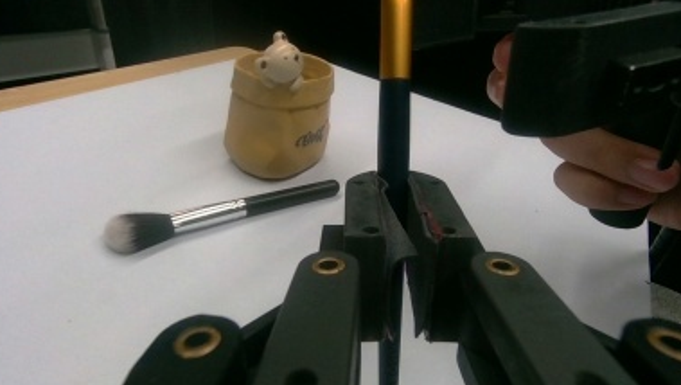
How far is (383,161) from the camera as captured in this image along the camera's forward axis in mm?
89

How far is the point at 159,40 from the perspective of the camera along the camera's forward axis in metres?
1.656

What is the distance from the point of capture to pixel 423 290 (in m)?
0.077

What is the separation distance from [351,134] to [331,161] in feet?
0.199

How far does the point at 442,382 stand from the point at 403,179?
14.1 centimetres

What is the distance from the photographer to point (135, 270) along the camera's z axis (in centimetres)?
21.9

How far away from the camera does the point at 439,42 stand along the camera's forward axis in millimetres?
154

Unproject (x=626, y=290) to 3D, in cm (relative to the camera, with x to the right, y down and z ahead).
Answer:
(19.2, 6.6, 25.3)

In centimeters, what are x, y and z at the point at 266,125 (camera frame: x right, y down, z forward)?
(-5.2, -4.8, 27.7)

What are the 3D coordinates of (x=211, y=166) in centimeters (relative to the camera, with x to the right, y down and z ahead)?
(-10.2, -2.1, 31.1)

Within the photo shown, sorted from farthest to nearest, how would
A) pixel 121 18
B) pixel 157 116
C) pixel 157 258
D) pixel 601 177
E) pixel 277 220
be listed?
pixel 121 18
pixel 157 116
pixel 277 220
pixel 157 258
pixel 601 177

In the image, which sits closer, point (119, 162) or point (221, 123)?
point (119, 162)

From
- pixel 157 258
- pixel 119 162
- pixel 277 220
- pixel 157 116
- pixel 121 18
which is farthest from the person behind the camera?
pixel 121 18

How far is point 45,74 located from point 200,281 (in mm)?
1652

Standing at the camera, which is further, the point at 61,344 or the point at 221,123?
the point at 221,123

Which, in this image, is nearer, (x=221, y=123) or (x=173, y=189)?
(x=173, y=189)

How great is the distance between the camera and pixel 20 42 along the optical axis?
4.445 feet

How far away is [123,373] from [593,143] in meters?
0.229

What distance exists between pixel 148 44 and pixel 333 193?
1672 millimetres

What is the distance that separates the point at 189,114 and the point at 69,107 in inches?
4.06

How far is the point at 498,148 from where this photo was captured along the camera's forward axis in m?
0.406

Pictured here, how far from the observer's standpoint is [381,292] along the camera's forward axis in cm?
7.3

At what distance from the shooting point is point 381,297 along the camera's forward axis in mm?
73
